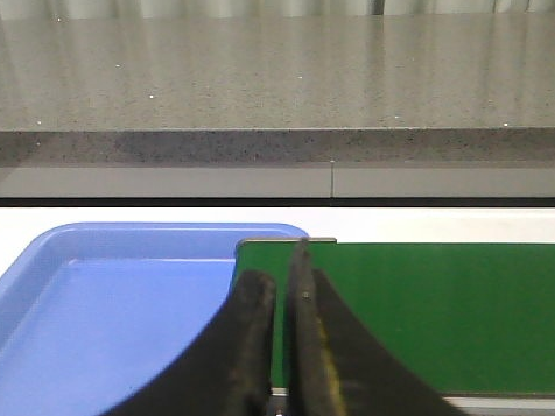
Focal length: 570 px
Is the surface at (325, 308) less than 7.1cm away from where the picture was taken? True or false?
False.
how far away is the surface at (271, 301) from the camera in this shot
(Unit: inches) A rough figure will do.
4
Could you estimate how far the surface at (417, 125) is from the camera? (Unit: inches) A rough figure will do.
23
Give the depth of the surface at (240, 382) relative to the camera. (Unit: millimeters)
77
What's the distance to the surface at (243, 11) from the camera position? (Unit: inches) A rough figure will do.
45
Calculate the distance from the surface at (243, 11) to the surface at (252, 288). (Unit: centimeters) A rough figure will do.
112
